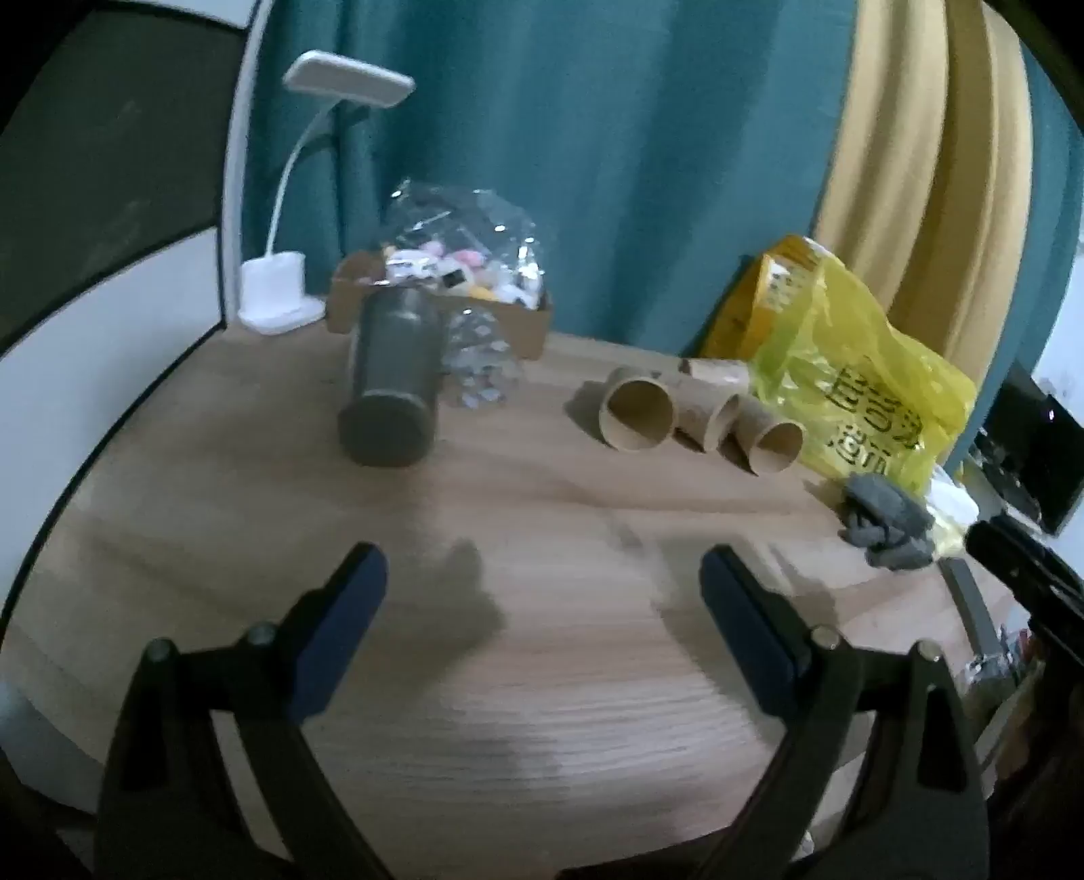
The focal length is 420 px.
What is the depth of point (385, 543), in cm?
23.4
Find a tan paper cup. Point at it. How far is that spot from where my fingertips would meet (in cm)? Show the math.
Where the fingertips would meet: at (538, 546), depth ≈ 13.1 cm
Tan paper cup: at (637, 413), depth ≈ 39.2 cm
Ahead = object depth − fingertip depth = 39.2 − 13.1 = 26.1 cm
Right of the fingertips ≈ 9.5 cm
Down from the fingertips ≈ -5.8 cm
Distance = √(ahead² + right² + down²) = √(26.1² + 9.5² + (-5.8)²) = 28.4 cm
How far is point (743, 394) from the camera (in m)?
0.442
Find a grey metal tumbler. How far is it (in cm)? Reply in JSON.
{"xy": [389, 413], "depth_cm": 25.7}
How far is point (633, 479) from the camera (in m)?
0.350
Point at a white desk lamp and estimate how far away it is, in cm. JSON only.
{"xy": [276, 304], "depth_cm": 41.2}
